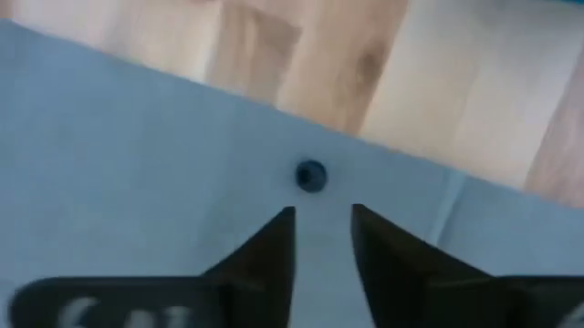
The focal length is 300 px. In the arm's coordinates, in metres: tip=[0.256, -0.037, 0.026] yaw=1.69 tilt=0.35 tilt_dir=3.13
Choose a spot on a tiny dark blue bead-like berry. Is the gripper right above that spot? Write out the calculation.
Tiny dark blue bead-like berry: at (310, 176)
Spot straight below the gripper: (312, 204)
Gap right in the picture ≈ 0.000 m
Gap up in the picture ≈ 0.014 m
Picture right, in the arm's axes = (cos(yaw), sin(yaw)) = (cos(1.69), sin(1.69)) = (-0.119, 0.993)
Picture up, in the arm's axes = (-sin(yaw), cos(yaw)) = (-0.993, -0.119)
Move = gap right × picture right + gap up × picture up = 0.000 × (-0.119, 0.993) + 0.014 × (-0.993, -0.119) = (-0.014, -0.002) m
Goal = tip + move = (0.256, -0.037) + (-0.014, -0.002) = (0.242, -0.039) m
Length of the move = √((-0.014)² + (-0.002)²) = 0.014 m
Lined up (within 0.02 m)? 0.014 < 0.02, so yes
